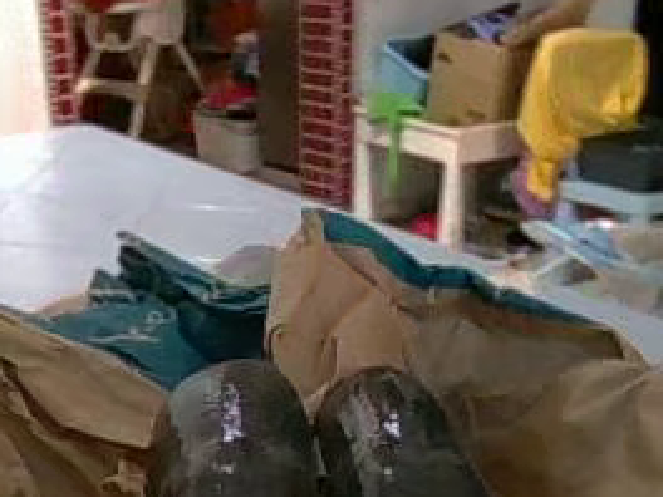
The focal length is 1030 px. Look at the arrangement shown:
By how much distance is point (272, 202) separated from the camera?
77.0 cm

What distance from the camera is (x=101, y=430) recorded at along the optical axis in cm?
11.0

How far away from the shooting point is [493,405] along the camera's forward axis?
12.0cm

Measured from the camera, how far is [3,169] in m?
0.870

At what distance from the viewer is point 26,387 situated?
4.47 inches

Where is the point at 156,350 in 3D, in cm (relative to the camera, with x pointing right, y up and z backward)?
(-2.3, -1.3, -13.2)

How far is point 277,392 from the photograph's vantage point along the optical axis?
0.286ft

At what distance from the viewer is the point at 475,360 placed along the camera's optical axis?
4.92 inches

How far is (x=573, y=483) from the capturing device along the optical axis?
0.374 ft

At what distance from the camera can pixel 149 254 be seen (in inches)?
6.06
